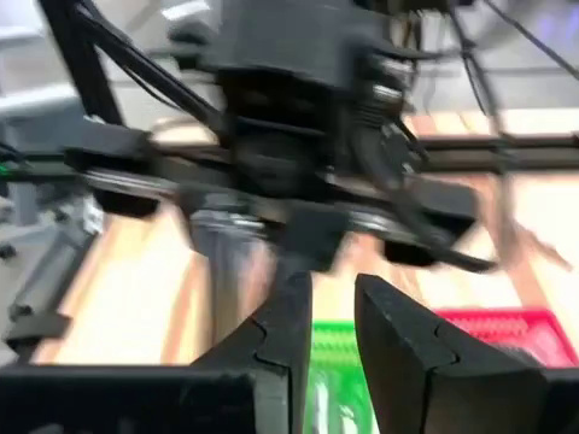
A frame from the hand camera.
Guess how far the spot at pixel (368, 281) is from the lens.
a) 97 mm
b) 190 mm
a
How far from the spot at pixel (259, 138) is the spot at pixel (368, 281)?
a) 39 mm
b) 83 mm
b
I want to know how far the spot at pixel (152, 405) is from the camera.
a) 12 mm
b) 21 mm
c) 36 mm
c
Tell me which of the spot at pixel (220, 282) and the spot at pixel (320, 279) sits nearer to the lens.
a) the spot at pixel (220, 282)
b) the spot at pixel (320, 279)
a
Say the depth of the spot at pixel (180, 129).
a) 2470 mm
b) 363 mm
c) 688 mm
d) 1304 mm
c
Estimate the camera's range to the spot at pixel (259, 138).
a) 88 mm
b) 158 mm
b
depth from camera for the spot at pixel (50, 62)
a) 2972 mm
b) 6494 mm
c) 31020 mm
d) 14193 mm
a
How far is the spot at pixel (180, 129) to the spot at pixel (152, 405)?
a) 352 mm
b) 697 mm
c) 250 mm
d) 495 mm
b
